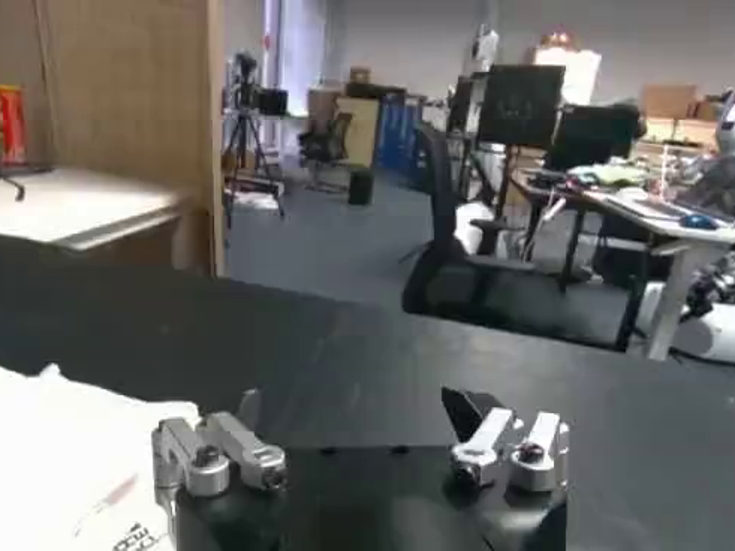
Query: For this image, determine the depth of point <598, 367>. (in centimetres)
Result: I'd say 55 centimetres.
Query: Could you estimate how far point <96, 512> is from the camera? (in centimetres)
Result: About 25 centimetres.
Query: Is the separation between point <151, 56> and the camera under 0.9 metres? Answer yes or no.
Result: No.
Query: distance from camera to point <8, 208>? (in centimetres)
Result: About 91 centimetres.
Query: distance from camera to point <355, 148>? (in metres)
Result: Point <355, 148> sits about 8.19 metres away.
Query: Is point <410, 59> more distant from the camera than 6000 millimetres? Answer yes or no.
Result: Yes.
